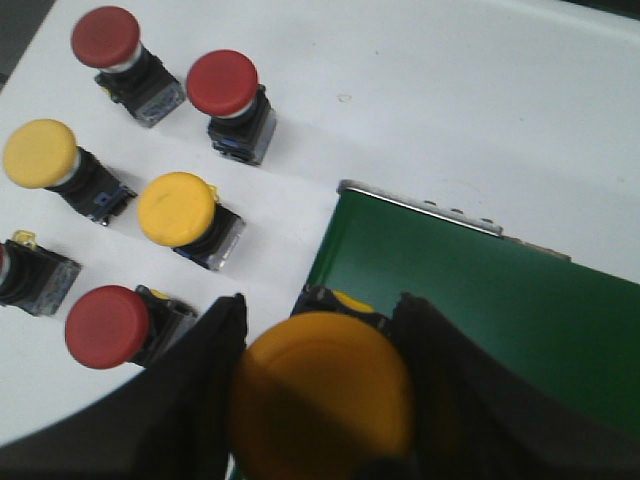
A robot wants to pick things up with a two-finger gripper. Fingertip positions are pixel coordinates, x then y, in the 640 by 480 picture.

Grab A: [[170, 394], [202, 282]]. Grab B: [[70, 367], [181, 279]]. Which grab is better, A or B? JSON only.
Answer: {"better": "B", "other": "slips"}

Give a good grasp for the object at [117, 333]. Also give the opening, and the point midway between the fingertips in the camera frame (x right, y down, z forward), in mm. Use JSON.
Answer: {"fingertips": [[119, 391], [143, 270]], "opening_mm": 61, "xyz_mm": [-98, 58, 256]}

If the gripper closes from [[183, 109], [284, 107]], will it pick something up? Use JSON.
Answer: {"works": true}

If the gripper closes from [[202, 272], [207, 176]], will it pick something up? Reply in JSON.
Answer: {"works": true}

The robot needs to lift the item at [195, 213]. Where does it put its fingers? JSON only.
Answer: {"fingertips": [[156, 266], [230, 181]]}

